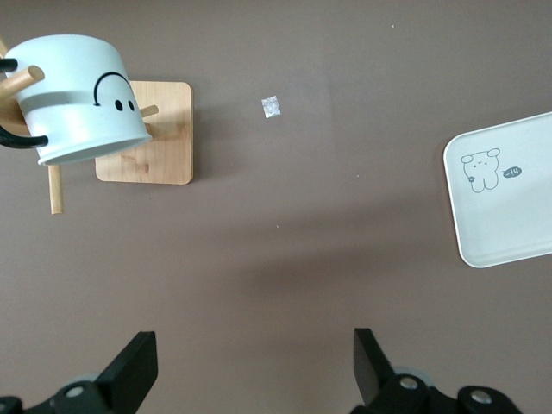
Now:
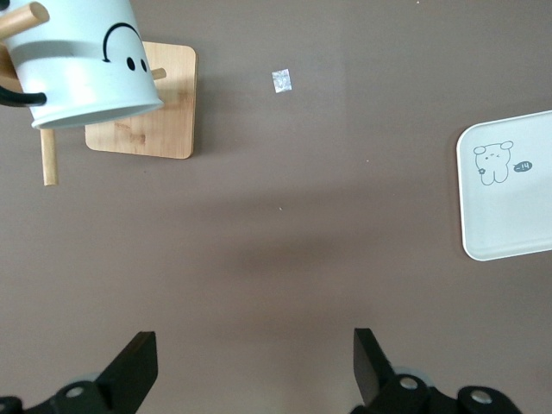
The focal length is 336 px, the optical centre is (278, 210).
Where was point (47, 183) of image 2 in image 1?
[53, 212]
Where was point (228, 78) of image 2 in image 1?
[222, 108]
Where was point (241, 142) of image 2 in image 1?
[236, 166]
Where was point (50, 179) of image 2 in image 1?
[56, 208]
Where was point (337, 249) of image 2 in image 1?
[335, 263]
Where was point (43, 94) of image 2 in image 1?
[45, 136]
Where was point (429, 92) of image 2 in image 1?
[412, 107]
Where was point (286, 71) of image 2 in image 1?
[274, 97]
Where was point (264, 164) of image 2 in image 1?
[259, 185]
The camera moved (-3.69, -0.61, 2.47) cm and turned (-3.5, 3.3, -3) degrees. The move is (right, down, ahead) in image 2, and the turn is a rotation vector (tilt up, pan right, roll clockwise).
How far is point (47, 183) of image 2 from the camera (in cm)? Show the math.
Match in image 1: (53, 212)
Lens distortion: small
With the camera's turn undone = (53, 212) rotated by (3.5, -3.3, 3) degrees = (24, 178)
Parallax in x = 24 − 47 = -23 px
Pixels from centre = 24 − 278 = -254 px
Depth = (focal length × move right − pixels from centre × move ahead) ÷ parallax = (336 × (-3.69) − (-254) × 2.47) ÷ (-23) = (-1239.84 − (-627.38)) ÷ (-23) = -612.46 ÷ (-23) = 26.6 cm
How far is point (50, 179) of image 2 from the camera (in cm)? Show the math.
Match in image 1: (56, 208)
Lens distortion: small
With the camera's turn undone = (56, 208) rotated by (3.5, -3.3, 3) degrees = (27, 174)
Parallax in x = 27 − 50 = -23 px
Pixels from centre = 27 − 278 = -251 px
Depth = (focal length × move right − pixels from centre × move ahead) ÷ parallax = (336 × (-3.69) − (-251) × 2.47) ÷ (-23) = (-1239.84 − (-619.97)) ÷ (-23) = -619.87 ÷ (-23) = 27.0 cm
